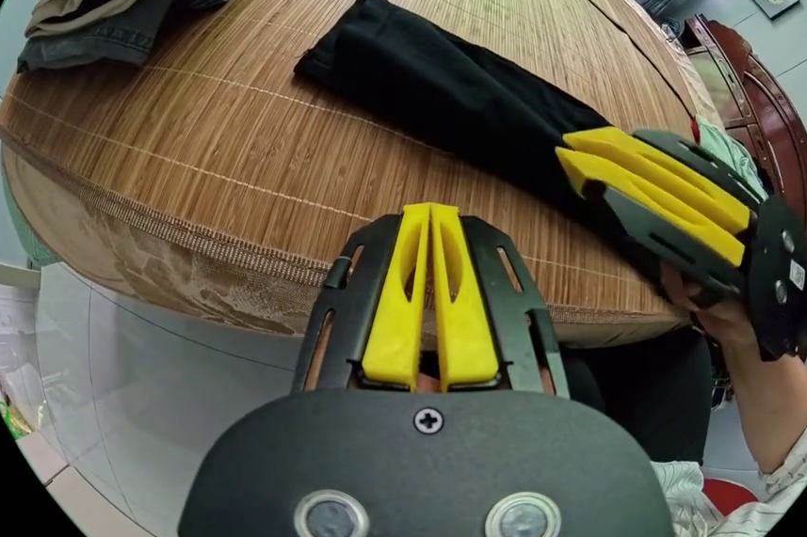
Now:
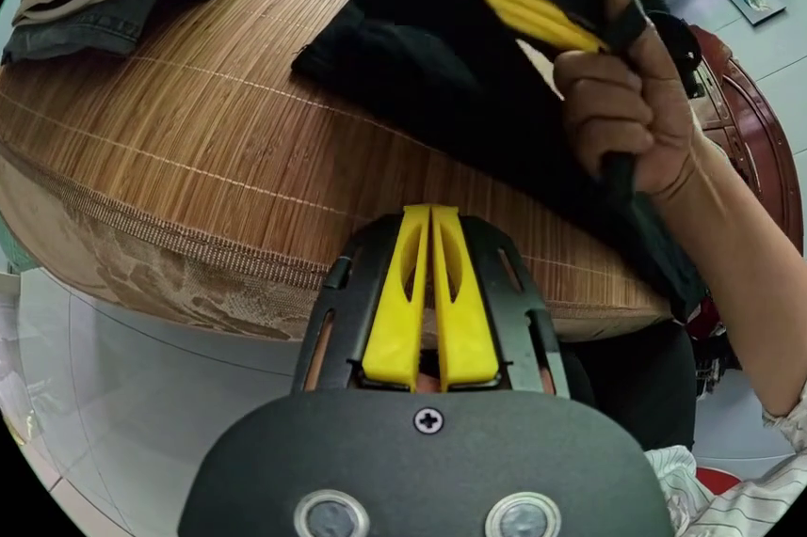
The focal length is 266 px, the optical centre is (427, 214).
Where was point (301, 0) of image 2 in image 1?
[306, 7]
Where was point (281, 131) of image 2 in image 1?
[283, 133]
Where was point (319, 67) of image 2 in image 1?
[321, 70]
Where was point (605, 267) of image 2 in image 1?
[618, 271]
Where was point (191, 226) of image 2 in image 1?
[198, 223]
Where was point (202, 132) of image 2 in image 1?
[210, 135]
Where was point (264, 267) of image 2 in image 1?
[263, 262]
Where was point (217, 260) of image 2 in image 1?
[220, 255]
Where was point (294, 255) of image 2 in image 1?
[292, 251]
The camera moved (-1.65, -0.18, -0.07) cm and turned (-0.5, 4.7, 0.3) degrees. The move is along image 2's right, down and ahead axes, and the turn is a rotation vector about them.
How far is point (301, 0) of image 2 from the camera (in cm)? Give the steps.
Match in image 1: (306, 7)
Lens distortion: too large to triangulate
Estimated depth ≈ 18.9 cm
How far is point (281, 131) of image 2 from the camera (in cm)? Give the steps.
Match in image 1: (283, 133)
Lens distortion: too large to triangulate
Estimated depth ≈ 16.0 cm
